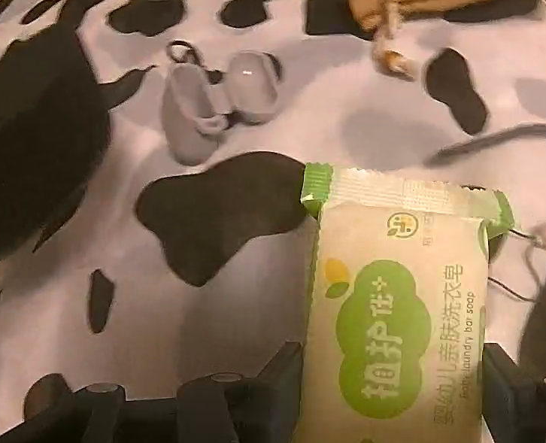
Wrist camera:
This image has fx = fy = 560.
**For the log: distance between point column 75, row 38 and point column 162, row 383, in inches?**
The distance of point column 75, row 38 from point column 162, row 383 is about 5.8 inches.

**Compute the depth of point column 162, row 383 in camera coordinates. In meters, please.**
Point column 162, row 383 appears at a camera distance of 0.237 meters.

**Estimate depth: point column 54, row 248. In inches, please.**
The range from the camera to point column 54, row 248 is 11.9 inches.

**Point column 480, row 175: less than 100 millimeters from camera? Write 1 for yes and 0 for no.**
0

